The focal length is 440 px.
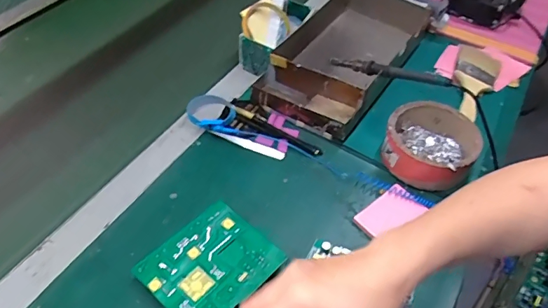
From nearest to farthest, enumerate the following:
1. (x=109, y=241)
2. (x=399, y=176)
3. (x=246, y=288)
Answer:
(x=246, y=288) < (x=109, y=241) < (x=399, y=176)

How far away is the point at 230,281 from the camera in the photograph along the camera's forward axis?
481 mm

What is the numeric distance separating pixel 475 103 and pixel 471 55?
214 mm

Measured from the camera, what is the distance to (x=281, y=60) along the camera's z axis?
666mm

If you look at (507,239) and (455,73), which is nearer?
(507,239)

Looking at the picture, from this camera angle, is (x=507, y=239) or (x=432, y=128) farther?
(x=432, y=128)

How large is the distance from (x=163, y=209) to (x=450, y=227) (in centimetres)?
37.2

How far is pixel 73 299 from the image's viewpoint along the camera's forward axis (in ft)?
1.575

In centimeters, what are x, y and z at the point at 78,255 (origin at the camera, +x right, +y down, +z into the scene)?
(-22.7, 11.8, 51.4)

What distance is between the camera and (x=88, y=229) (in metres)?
0.536

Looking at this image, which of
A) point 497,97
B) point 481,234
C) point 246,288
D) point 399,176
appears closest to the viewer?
point 481,234

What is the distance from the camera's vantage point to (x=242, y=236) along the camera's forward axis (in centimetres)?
51.9

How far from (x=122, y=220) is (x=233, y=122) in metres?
0.213

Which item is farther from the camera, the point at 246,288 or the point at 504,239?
the point at 246,288

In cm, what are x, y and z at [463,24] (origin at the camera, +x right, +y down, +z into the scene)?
(36.4, -24.9, 85.2)

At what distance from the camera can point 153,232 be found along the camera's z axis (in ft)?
1.788

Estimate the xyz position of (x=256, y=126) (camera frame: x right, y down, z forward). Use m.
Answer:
(-0.026, -0.040, 0.647)

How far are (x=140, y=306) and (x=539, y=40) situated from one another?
85.9 cm

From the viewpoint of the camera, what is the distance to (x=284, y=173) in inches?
23.81

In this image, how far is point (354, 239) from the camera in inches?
21.79

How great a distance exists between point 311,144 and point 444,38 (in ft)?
1.335

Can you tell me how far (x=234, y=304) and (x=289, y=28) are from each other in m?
0.480

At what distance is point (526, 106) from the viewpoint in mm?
1868
